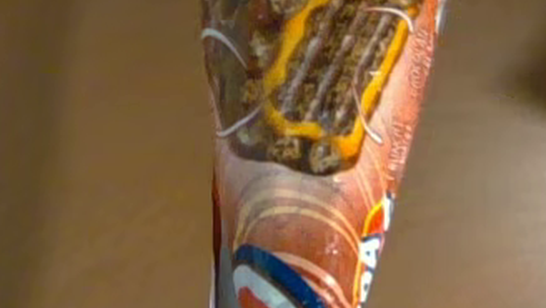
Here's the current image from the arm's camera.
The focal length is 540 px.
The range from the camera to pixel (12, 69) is 0.224 m.
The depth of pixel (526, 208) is 0.210 m.
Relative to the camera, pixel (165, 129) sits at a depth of 0.220 m.
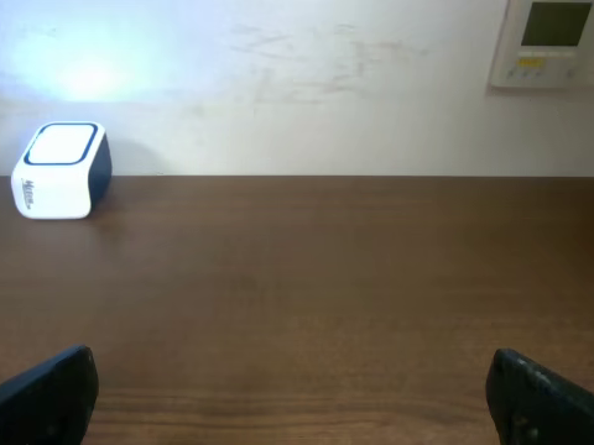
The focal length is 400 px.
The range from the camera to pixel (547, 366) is 0.319 m.
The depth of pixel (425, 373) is 0.307 m.
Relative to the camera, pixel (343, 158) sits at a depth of 0.638 m.
